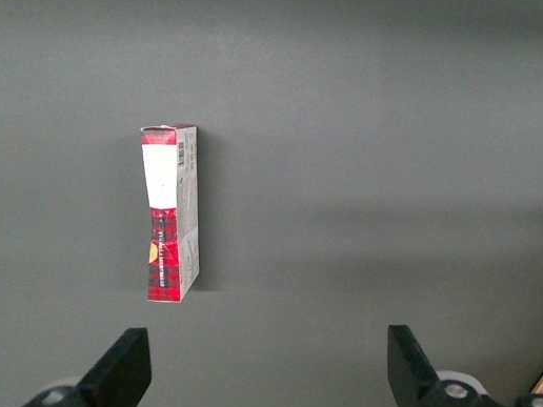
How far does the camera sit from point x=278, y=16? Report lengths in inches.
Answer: about 19.2 inches
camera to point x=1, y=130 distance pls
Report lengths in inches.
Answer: about 21.1 inches
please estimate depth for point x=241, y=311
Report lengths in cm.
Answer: about 57.2 centimeters
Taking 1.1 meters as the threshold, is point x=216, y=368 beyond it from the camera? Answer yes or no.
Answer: no
